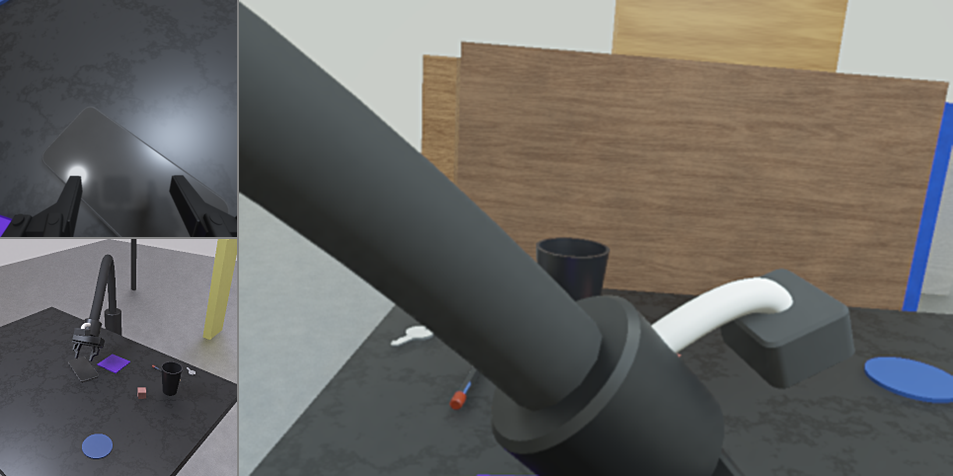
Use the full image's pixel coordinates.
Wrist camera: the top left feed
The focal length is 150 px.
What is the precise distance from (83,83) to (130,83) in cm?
5.6

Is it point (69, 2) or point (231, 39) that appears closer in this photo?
point (231, 39)

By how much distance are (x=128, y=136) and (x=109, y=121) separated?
0.023m

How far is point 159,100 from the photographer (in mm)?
170

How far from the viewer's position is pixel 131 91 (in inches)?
6.90

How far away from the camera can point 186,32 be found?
0.215 meters

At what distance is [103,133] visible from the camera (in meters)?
0.145

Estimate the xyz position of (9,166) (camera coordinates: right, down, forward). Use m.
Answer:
(-0.106, 0.046, 0.138)

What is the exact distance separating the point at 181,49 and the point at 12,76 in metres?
0.217

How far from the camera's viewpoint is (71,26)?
8.69 inches

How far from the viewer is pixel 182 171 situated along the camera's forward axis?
0.132m

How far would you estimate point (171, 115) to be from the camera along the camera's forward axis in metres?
0.163

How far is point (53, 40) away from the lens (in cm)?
20.9

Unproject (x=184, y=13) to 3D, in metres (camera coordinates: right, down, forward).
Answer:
(0.095, -0.152, 0.232)

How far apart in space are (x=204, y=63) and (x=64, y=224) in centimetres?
21.3

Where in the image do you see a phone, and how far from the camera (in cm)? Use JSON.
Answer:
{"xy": [128, 186], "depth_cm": 12.6}
